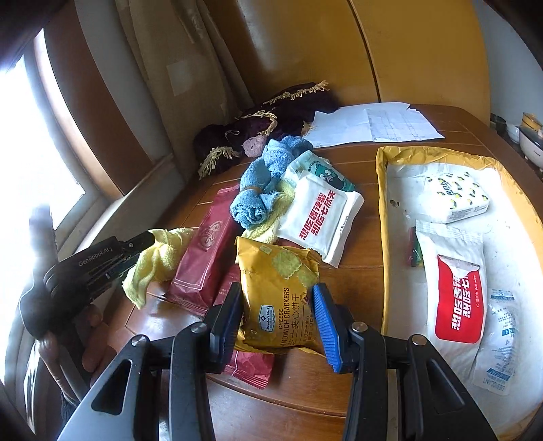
Guess how far the cracker packet at 278,291 is from the lens. No need to be exact. Roughly 0.11 m.
Please determine whether the point at 314,165 is closer to the camera than the point at 363,271. No.
Find the depth of the point at 202,73. No need to be exact. Roughly 0.39 m.
Find which of the point at 131,138 and the point at 295,327 lies farther from the camera. The point at 131,138.
Is distance camera to the point at 231,409 smaller than 0.06 m? No.
How far is the point at 295,327 to the cracker packet at 278,291? No need to be exact. Roughly 0.02 m.
